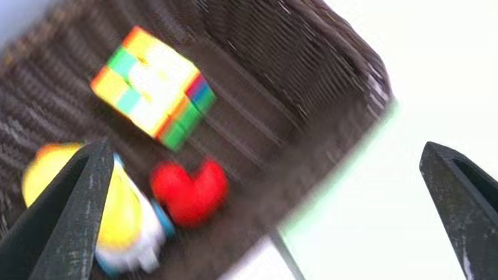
[request] Which of the yellow duck toy seen at (123, 213) or the puzzle cube seen at (153, 86) survives longer if the picture is cropped downward from its top?
A: the puzzle cube B: the yellow duck toy
[reply] B
[request] Would turning the camera left swing it toward or away from the yellow duck toy seen at (123, 213)?
A: away from B: toward
[reply] B
